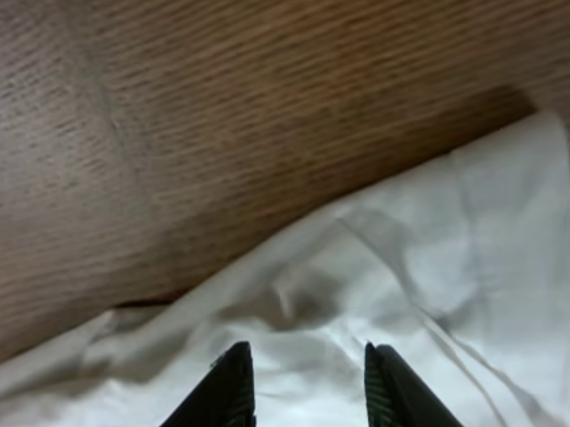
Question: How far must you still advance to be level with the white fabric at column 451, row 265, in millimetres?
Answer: 29 mm

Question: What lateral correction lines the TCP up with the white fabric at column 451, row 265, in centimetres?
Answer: Right: 3.5 cm

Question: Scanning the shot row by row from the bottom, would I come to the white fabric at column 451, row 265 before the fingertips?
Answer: No

